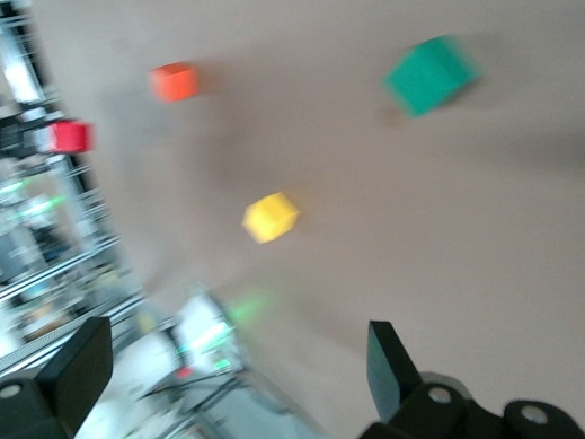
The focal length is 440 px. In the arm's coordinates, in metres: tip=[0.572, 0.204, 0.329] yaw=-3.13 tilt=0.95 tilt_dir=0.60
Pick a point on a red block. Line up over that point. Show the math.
Red block: pixel (72, 137)
Spot straight below the gripper: (567, 91)
Gap right in the image ≈ -0.393 m
Gap up in the image ≈ -0.102 m
Image right, in the arm's axes = (cos(yaw), sin(yaw)) = (cos(-3.13), sin(-3.13)) = (-1.000, -0.012)
Image up, in the arm's axes = (-sin(yaw), cos(yaw)) = (0.012, -1.000)
Move = gap right * image right + gap up * image up = -0.393 * (-1.000, -0.012) + (-0.102) * (0.012, -1.000) = (0.392, 0.107) m
New position = tip + move = (0.572, 0.204) + (0.392, 0.107) = (0.964, 0.311) m
Distance to move = sqrt(0.392^2 + 0.107^2) = 0.406 m
Lined up to begin with (within 0.02 m)? 0.406 >= 0.02, so no
